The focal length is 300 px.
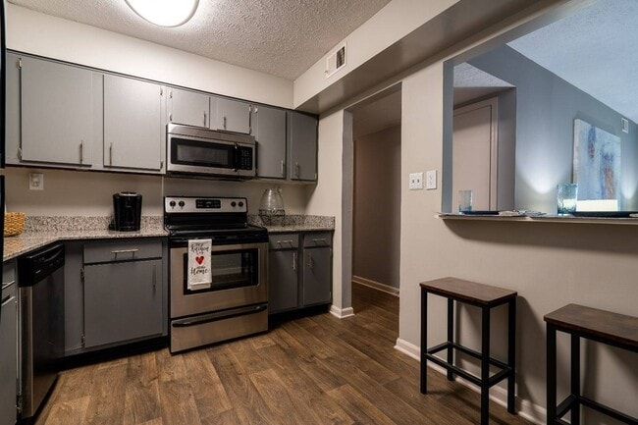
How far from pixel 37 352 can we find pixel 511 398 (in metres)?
2.56

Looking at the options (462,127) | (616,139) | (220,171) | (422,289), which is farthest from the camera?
(616,139)

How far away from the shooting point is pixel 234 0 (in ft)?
6.50

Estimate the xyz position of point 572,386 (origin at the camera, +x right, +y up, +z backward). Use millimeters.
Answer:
(1181, -809, -1381)

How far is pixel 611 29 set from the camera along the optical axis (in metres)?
2.23

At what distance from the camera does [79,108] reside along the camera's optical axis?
2.21 m

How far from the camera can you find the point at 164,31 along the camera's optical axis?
2.37 m

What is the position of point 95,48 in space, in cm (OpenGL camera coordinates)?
(-174, 127, -231)

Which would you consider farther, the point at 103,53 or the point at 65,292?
the point at 103,53

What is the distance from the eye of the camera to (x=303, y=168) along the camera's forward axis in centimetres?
324

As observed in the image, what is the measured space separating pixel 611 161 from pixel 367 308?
3538 mm

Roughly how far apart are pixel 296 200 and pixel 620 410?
295cm

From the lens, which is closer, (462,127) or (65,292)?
(65,292)

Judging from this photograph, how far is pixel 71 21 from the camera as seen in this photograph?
2232 mm

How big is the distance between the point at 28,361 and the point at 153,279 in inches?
31.5

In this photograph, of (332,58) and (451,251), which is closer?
(451,251)

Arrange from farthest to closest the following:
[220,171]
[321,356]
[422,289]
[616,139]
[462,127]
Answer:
1. [616,139]
2. [462,127]
3. [220,171]
4. [321,356]
5. [422,289]

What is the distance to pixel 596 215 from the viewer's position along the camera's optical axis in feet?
4.28

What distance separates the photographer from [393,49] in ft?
6.59

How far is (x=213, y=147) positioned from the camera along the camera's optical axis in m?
2.64

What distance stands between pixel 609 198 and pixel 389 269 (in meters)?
2.83

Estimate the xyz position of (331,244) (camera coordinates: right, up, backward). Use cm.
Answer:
(13, -34, -315)

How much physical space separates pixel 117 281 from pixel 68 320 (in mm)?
357
